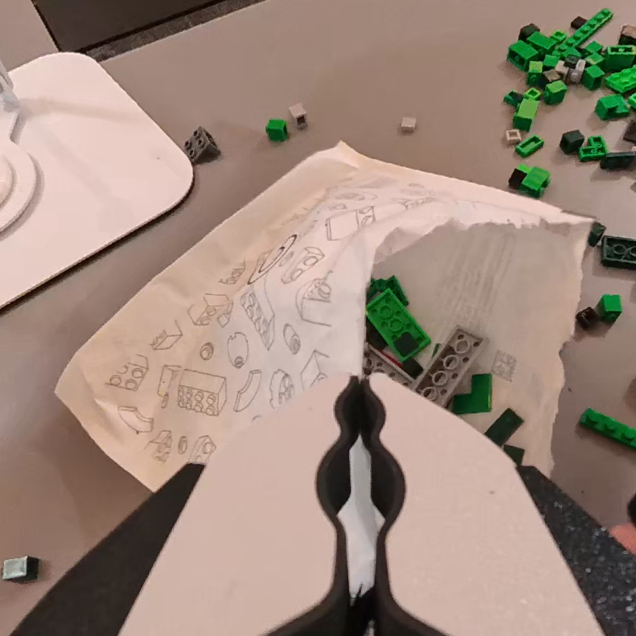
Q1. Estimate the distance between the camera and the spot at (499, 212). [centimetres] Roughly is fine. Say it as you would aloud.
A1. eighteen centimetres

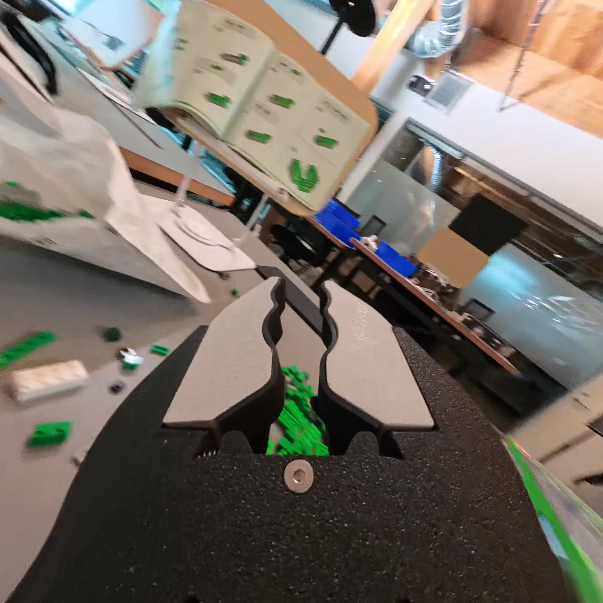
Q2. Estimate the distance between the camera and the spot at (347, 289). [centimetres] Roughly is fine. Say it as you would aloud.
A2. four hundred eighteen centimetres

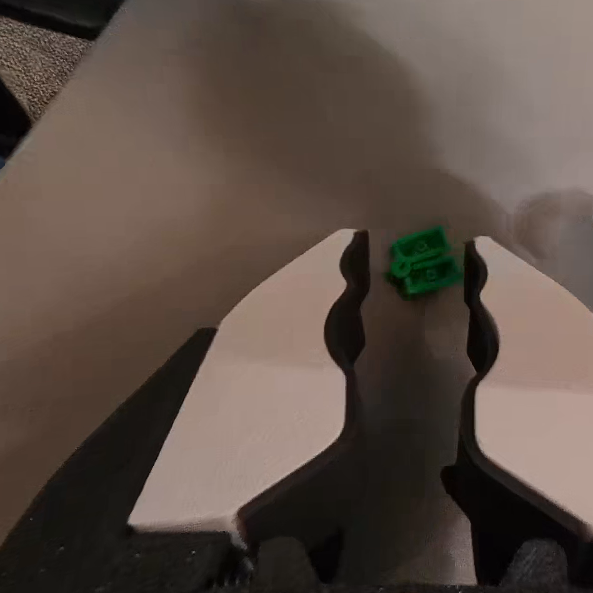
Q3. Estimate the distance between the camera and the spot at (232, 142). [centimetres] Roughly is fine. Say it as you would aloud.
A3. sixteen centimetres

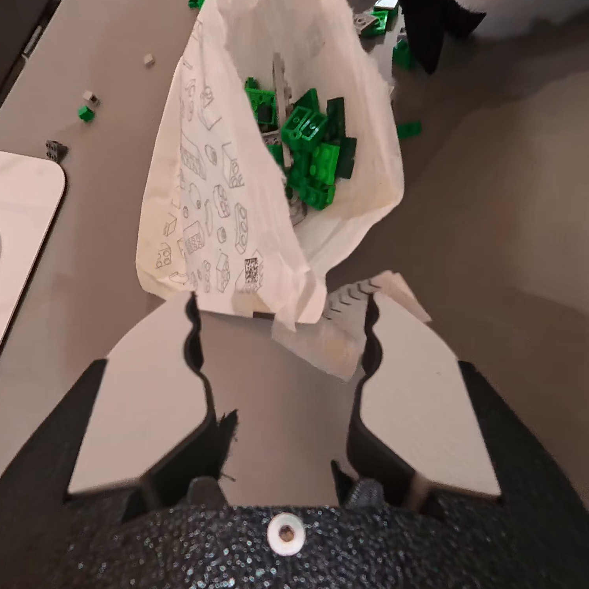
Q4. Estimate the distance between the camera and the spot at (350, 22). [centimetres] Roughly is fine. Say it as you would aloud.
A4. twelve centimetres

